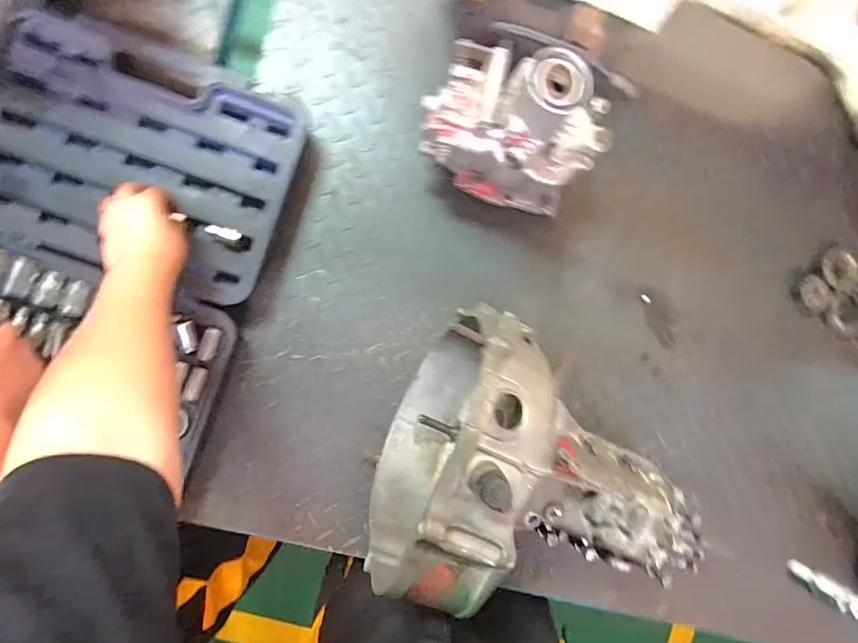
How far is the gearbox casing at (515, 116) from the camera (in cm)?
52.5
